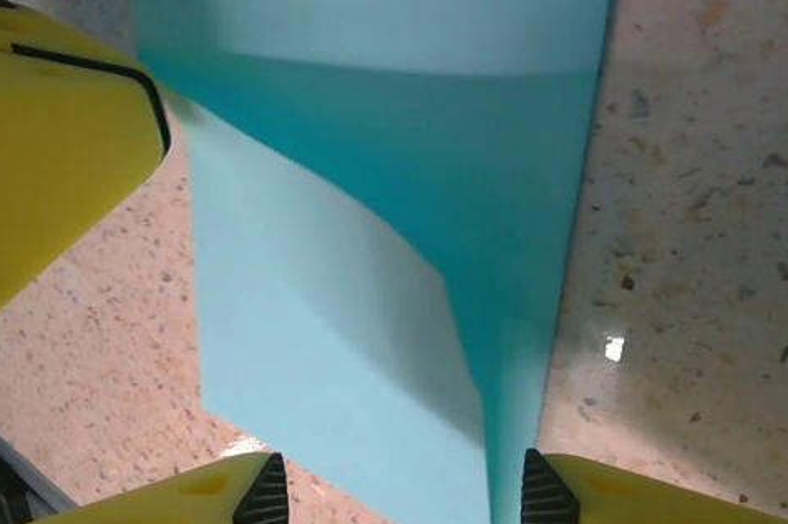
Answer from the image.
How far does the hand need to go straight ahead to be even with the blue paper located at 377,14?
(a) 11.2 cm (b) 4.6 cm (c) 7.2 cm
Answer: (b) 4.6 cm
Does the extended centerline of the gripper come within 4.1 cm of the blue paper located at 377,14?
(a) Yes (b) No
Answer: (b) No
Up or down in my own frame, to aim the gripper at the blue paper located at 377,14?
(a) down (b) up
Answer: (b) up
